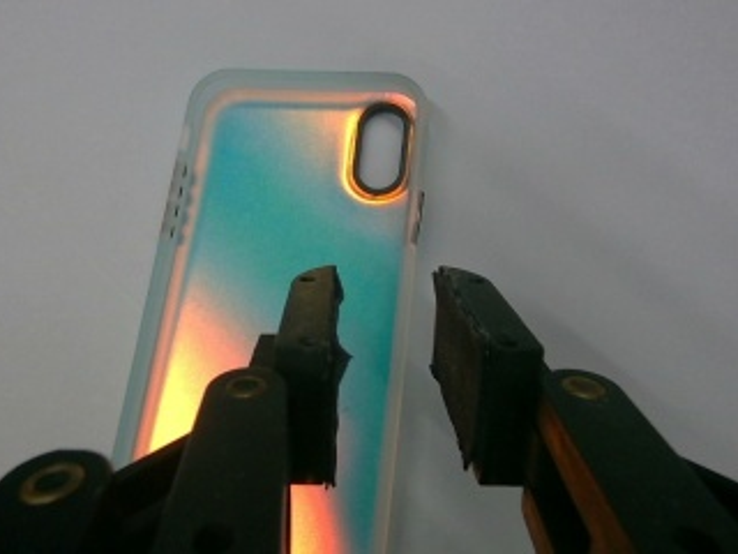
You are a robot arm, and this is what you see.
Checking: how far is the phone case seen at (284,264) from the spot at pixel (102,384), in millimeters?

64 millimeters

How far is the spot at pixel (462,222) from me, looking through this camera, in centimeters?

14.7 centimeters

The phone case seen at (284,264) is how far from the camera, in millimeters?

148 millimeters

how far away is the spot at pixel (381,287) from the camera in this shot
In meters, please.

0.144 meters

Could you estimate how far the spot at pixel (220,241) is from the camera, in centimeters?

15.1 centimeters

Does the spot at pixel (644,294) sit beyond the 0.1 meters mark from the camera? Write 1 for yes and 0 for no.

1

